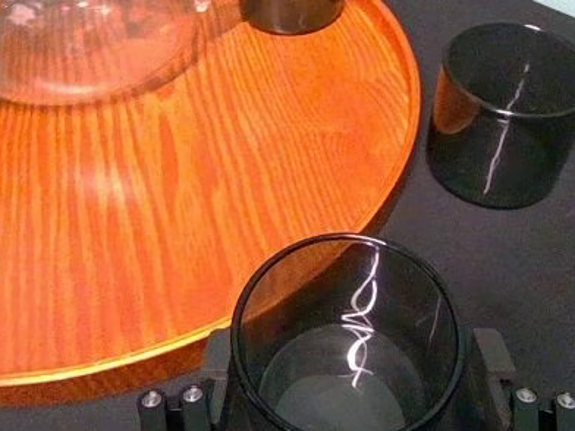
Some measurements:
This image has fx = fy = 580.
Operator: Now determine: point 145,25 or point 480,154, which is farther from the camera?
Robot: point 145,25
Operator: hey which is further back, point 94,241 or point 47,405
Robot: point 94,241
Operator: Can you tell how far point 110,417 is from the camera in inches?
Robot: 8.3 inches
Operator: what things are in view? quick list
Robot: A round wooden tray, tinted glasses, a clear glass item, a dark tabletop and the gripper's black fingers.
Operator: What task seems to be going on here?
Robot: Picking up or placing a tinted glass.
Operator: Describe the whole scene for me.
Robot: A round orange wooden tray sits on a dark surface, with a clear glass item and a dark cup-like item on it near the top of the view. A dark tinted glass stands off the tray on the right. Another tinted glass is at the bottom, between the gripper's black fingers.
Operator: depth of the round wooden tray at 157,210
In inches, please.
Robot: 10.4 inches
